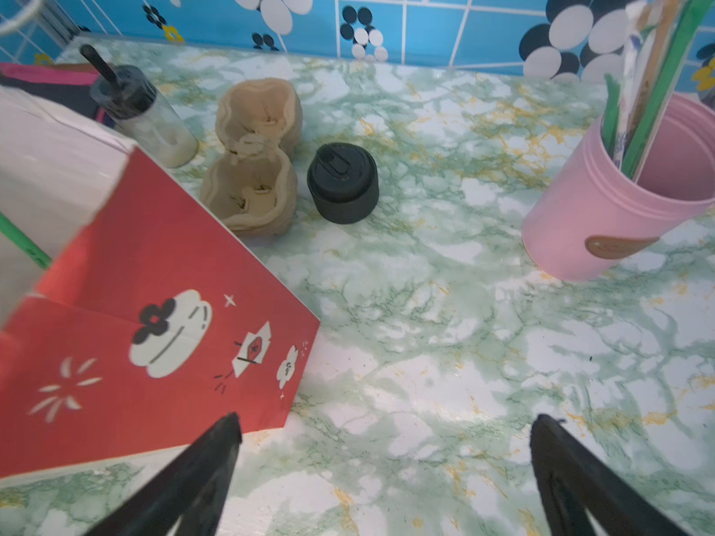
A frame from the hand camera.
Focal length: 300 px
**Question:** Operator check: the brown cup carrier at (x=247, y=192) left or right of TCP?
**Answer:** That's left.

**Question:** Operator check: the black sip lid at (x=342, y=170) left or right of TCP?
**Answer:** That's left.

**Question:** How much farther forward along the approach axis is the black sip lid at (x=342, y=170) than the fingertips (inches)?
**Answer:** Approx. 12.1 in.

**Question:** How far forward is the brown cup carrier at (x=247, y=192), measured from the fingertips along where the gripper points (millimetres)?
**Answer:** Something like 330 mm.

